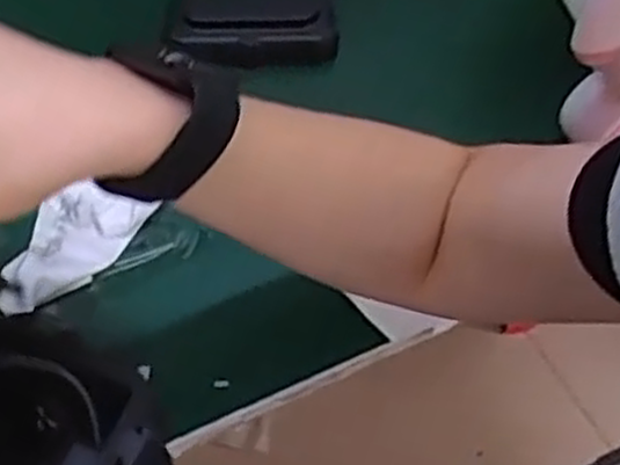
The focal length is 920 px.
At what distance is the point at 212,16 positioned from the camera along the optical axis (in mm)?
570

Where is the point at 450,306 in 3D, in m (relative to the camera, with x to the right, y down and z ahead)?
(0.063, 0.035, 0.450)

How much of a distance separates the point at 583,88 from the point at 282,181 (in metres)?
0.224

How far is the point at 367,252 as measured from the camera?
1.335ft

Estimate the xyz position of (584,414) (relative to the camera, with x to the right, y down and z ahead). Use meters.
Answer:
(0.321, 0.221, 1.187)

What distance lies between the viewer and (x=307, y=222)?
395 millimetres

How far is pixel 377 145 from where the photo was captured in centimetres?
41.5

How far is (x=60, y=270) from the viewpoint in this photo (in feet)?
1.643

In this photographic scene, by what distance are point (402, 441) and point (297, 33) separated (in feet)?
2.413

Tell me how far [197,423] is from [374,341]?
10.5cm

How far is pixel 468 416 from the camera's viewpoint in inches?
46.64

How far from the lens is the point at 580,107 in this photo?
1.769ft

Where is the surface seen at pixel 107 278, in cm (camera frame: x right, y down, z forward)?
(-11.5, 2.6, 50.9)

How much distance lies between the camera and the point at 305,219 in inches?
15.51

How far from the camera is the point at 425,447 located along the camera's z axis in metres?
1.183
